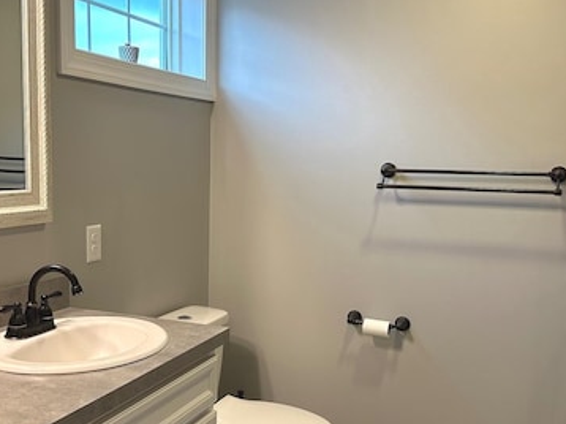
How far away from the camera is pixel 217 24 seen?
9.64 ft

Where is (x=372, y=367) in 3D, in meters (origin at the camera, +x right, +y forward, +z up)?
(0.36, 2.82, -0.63)

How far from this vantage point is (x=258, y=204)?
295 cm

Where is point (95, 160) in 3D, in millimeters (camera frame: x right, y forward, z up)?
(-615, 2248, 168)

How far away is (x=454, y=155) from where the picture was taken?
104 inches

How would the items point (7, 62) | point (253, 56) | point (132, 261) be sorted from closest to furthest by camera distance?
point (7, 62), point (132, 261), point (253, 56)

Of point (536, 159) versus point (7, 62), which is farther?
point (536, 159)

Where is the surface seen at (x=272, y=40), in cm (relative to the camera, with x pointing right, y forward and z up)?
(-4, 287, 70)

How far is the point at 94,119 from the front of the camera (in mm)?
2231

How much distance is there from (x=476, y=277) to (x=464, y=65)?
79cm

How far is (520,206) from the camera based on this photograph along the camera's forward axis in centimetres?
258

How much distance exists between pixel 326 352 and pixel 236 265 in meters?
0.54

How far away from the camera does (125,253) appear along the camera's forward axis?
2430 mm

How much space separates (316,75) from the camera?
9.22 ft

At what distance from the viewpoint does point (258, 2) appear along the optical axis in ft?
9.45

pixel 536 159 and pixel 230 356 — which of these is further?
pixel 230 356

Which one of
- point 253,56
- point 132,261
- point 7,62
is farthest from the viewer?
point 253,56

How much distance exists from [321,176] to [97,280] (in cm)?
102

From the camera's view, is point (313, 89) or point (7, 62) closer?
point (7, 62)

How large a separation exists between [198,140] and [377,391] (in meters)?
1.27

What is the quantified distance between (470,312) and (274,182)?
0.94 metres

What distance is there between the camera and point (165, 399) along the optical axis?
162 cm

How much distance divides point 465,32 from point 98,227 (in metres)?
1.51
